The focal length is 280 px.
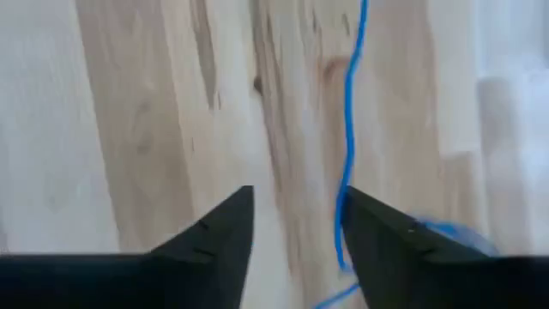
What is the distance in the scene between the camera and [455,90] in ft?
0.665

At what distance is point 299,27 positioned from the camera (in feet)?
0.573

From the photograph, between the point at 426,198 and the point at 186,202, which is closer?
the point at 186,202

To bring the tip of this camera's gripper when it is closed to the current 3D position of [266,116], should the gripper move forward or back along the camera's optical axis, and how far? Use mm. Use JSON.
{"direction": "forward", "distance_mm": 64}

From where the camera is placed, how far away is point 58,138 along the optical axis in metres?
0.150

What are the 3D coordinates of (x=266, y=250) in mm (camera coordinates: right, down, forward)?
(-6, 64, 177)

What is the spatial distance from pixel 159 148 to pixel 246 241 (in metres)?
0.101

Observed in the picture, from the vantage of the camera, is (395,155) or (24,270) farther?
(395,155)

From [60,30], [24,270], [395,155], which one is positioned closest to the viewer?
[24,270]

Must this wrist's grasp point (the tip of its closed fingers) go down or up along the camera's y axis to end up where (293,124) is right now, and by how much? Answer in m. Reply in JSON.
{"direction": "up", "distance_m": 0.036}

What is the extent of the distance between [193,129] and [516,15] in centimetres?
26.2

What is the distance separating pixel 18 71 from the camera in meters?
0.145

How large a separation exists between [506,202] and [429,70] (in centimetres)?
12.7

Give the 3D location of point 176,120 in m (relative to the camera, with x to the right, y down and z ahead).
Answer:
(-0.058, -0.018, 0.161)

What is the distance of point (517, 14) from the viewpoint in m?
0.213

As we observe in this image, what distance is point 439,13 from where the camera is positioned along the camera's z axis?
0.197m

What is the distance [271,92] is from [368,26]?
82mm

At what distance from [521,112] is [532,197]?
0.071 metres

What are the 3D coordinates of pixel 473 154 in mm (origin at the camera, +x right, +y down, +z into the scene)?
(154, 3, 209)

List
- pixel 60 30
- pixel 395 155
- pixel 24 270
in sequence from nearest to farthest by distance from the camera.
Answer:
pixel 24 270, pixel 60 30, pixel 395 155

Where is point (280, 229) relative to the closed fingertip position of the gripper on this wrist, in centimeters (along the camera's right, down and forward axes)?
(-0.7, 3.2, 6.8)

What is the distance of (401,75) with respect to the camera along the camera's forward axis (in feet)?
0.629

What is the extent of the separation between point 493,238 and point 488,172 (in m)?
0.054

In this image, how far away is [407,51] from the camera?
0.192 meters

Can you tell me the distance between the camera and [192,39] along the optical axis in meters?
0.162

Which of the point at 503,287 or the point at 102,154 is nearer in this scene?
the point at 503,287

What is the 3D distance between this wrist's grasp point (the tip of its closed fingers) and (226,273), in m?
0.051
